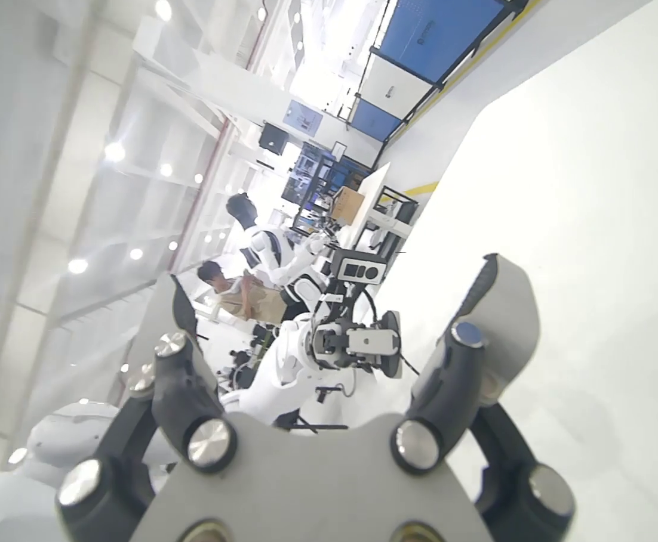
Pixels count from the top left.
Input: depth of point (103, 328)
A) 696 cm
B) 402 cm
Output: B)
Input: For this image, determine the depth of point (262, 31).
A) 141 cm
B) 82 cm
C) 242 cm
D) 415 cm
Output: D)
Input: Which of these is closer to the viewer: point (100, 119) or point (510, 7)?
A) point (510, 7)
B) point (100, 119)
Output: A)
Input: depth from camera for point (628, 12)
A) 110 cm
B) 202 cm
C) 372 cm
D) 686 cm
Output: A)
